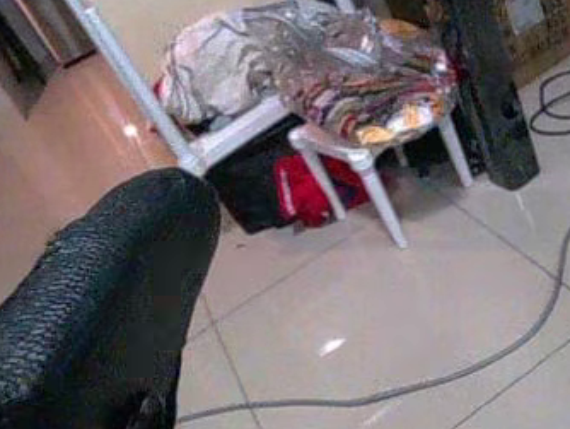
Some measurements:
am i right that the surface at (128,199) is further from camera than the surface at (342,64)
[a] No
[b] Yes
a
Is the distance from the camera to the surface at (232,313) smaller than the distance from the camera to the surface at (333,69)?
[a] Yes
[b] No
b
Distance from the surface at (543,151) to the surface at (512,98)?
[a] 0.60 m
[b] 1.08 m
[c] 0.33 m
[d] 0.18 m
d
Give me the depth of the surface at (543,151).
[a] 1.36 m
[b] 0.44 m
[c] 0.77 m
a
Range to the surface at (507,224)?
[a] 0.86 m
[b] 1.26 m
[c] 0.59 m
b
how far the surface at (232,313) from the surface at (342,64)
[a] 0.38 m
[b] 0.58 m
b
